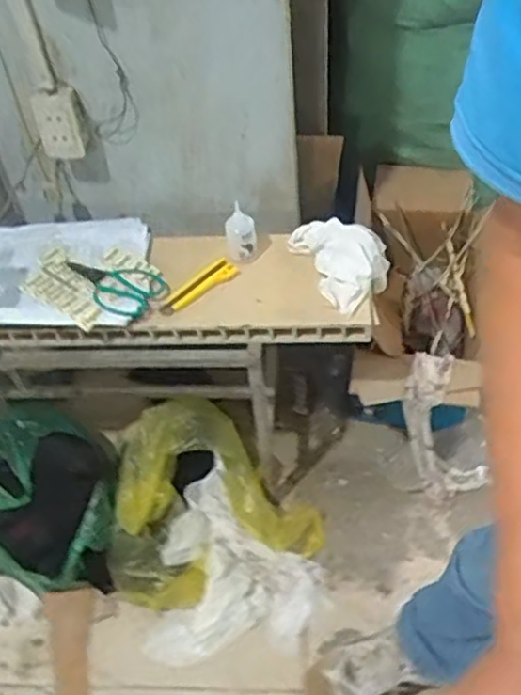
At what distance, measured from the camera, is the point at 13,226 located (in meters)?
1.185

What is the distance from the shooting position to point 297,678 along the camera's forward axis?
1205mm

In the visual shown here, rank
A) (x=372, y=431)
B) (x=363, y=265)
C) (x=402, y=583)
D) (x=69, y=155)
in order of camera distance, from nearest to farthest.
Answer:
(x=363, y=265), (x=69, y=155), (x=402, y=583), (x=372, y=431)

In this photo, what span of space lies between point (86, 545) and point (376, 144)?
3.481 ft

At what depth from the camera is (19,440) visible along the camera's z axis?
1.361 m

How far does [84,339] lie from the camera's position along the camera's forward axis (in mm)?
1068

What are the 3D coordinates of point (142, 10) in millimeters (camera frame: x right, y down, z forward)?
(-177, -504, 995)

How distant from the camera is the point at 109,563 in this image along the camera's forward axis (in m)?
1.300

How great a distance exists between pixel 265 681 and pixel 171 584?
0.225 m

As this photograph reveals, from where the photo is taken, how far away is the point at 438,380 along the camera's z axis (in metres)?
1.220

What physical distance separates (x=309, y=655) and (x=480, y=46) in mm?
1105

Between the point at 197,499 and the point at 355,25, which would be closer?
the point at 197,499

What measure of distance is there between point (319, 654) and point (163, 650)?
26.9 cm

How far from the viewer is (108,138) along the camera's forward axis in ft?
3.824

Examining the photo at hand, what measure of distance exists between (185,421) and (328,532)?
0.350 m

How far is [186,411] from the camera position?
1.304 metres

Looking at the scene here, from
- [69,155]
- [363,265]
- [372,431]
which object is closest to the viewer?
[363,265]

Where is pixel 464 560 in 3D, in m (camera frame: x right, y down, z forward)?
(0.258, 0.267, 0.881)

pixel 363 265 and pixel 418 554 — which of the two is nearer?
pixel 363 265

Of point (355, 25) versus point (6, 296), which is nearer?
point (6, 296)

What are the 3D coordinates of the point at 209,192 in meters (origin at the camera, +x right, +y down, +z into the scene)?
(-0.094, -0.286, 1.244)

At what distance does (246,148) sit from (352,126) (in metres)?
0.445

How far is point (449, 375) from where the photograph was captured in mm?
1224
